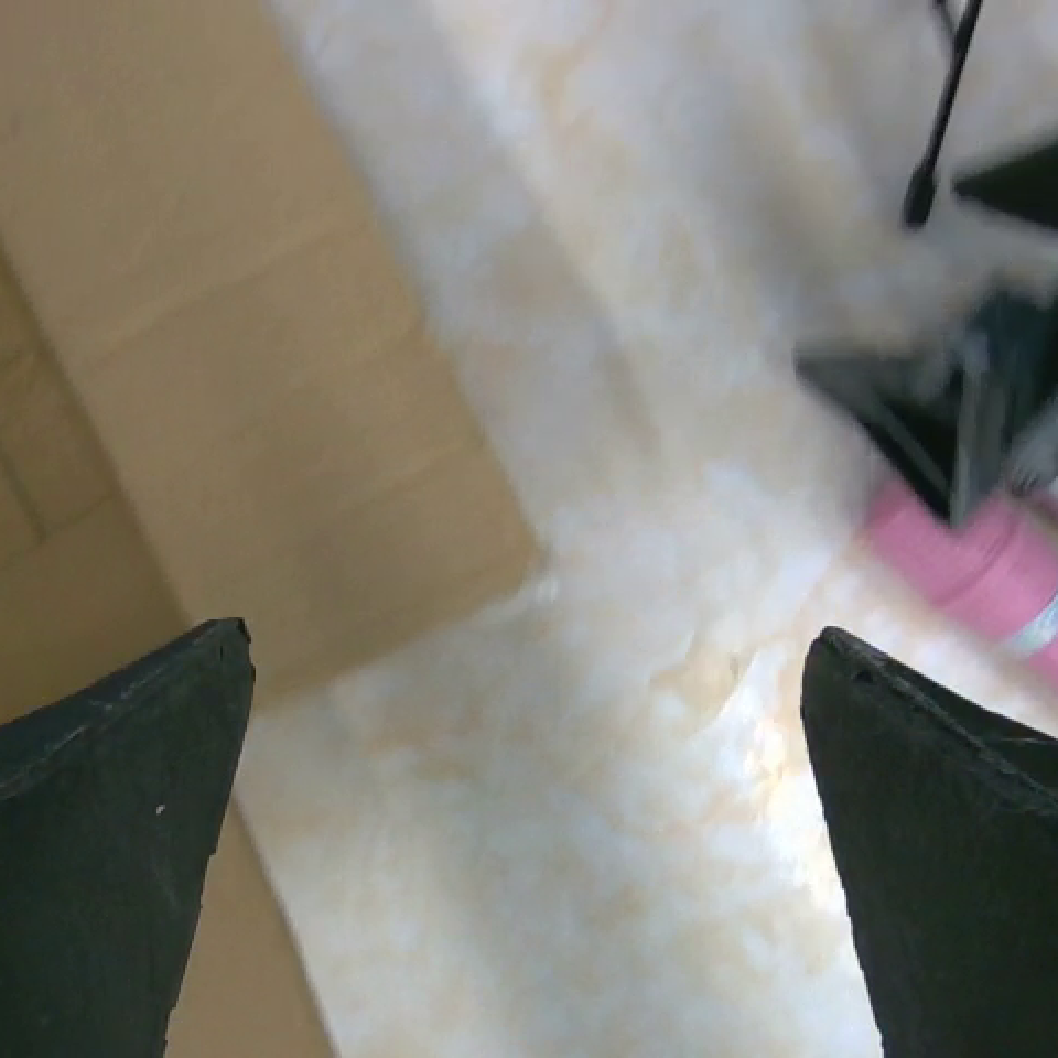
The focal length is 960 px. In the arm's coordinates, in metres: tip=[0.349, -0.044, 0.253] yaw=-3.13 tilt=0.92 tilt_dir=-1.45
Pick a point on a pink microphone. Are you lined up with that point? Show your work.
Pink microphone: pixel (984, 571)
Going straight down, the gripper lands at: (604, 603)
Offset right in the picture ≈ 0.131 m
Offset up in the picture ≈ 0.012 m
Picture right, in the arm's axes = (cos(yaw), sin(yaw)) = (cos(-3.13), sin(-3.13)) = (-1.000, -0.012)
Picture up, in the arm's axes = (-sin(yaw), cos(yaw)) = (0.012, -1.000)
Move = offset right × picture right + offset up × picture up = 0.131 × (-1.000, -0.012) + 0.012 × (0.012, -1.000) = (-0.131, -0.014) m
Target = tip + move = (0.349, -0.044) + (-0.131, -0.014) = (0.218, -0.058) m
Length of the move = √((-0.131)² + (-0.014)²) = 0.132 m
Lined up (within 0.02 m)? 0.132 ≥ 0.02, so no
